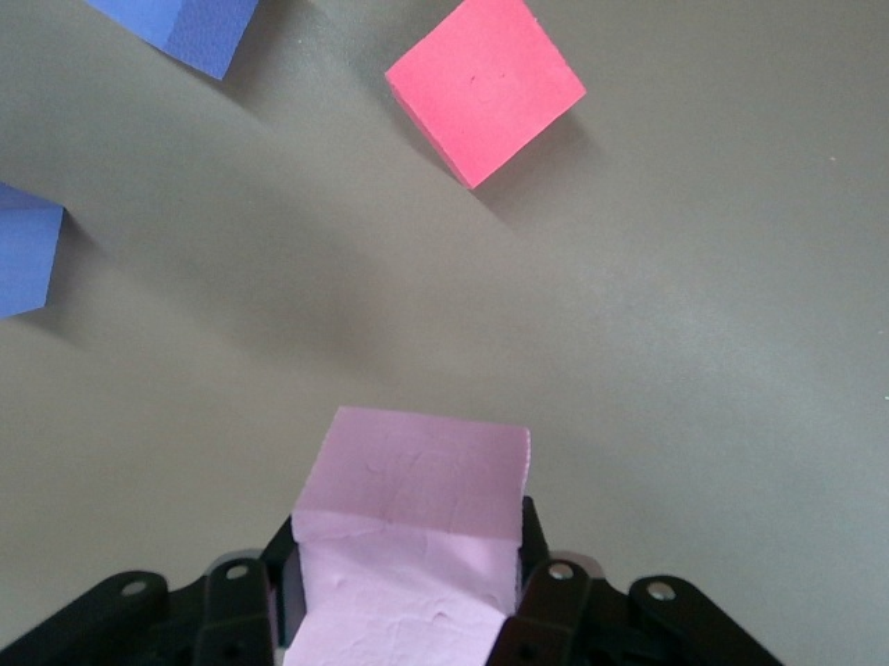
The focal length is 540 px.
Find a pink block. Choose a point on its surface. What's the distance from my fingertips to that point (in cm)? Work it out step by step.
Where the fingertips would meet: at (415, 542), depth ≈ 16.4 cm
Pink block: at (486, 79), depth ≈ 21.7 cm
Ahead = object depth - fingertip depth = 21.7 - 16.4 = 5.3 cm
Right of the fingertips ≈ 2.6 cm
Down from the fingertips ≈ -16.7 cm
Distance = sqrt(ahead^2 + right^2 + down^2) = sqrt(5.3^2 + 2.6^2 + (-16.7)^2) = 17.7 cm
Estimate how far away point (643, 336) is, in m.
0.31
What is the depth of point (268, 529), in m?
0.35
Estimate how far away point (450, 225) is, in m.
0.29
